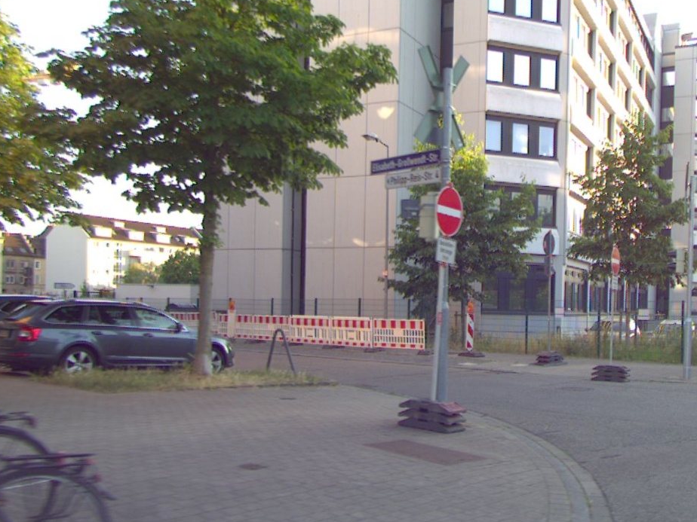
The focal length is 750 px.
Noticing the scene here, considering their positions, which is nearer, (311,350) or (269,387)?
(269,387)

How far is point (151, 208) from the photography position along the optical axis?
47.3 ft

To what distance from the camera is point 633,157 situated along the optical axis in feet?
76.3

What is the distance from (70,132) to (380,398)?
6.39 metres

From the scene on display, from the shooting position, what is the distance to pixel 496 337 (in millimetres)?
28466

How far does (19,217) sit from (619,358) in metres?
19.0

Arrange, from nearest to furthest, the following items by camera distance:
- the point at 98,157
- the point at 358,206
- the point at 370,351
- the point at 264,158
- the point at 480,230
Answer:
the point at 98,157 < the point at 264,158 < the point at 370,351 < the point at 480,230 < the point at 358,206

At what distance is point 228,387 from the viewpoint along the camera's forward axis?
12.2 metres

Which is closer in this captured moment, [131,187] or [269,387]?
[269,387]

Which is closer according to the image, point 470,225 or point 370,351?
point 370,351

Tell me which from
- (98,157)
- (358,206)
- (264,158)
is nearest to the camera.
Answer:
(98,157)

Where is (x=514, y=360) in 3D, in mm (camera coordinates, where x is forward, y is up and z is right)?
(19936, -2608, 4517)

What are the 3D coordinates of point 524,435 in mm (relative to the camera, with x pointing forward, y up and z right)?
(8731, -2012, 2115)

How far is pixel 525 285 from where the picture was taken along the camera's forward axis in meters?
35.0

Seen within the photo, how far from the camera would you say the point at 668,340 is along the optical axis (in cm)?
2359

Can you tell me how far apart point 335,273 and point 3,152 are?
16532 mm

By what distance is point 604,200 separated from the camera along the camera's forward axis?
22890 millimetres

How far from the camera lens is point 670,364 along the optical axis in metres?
18.4

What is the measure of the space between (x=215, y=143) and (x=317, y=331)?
13990mm

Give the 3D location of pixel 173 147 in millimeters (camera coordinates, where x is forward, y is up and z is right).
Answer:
(13190, 1845, -2943)

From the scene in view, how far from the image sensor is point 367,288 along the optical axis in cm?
3395

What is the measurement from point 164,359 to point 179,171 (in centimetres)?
367

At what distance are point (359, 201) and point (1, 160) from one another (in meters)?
16.3
